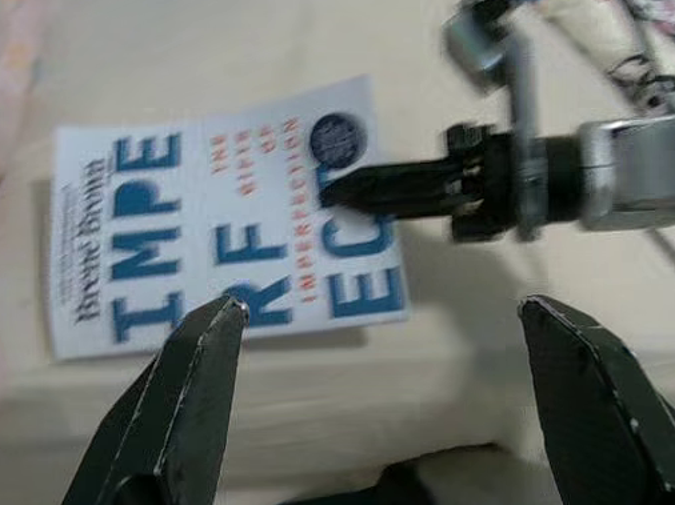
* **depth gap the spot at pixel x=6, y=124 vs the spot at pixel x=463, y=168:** 0.088 metres
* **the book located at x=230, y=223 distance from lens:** 0.321 metres
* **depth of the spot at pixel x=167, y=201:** 0.323 metres
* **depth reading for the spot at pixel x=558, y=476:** 0.088 metres
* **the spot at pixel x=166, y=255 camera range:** 0.313 metres
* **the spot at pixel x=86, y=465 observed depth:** 0.069 metres
